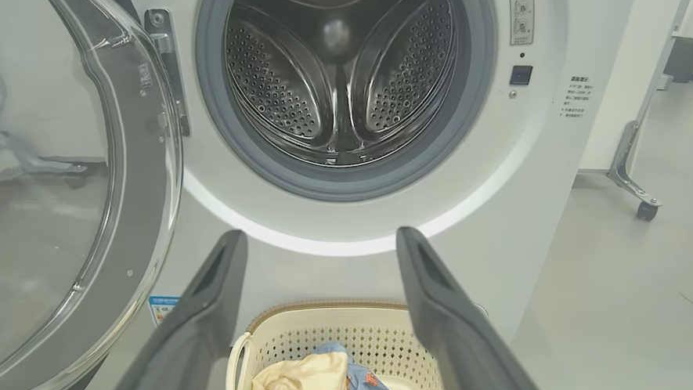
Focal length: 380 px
true distance the point at (619,204) to the basket at pixel (360,337) = 1.000 m
the basket at pixel (360,337)/the point at (219,146) farther from lens = The basket at pixel (360,337)
deeper of the point at (523,219) and the point at (592,269) = The point at (592,269)
nearest to cam (the point at (550,383)|the point at (308,370)) = The point at (308,370)
the point at (576,341) distance to camera = 0.705 m
range to the point at (619,204) = 1.174 m
range the point at (592,269) to the point at (523,219) = 0.510 m
d(the point at (576,341), the point at (219,146)) = 0.695 m
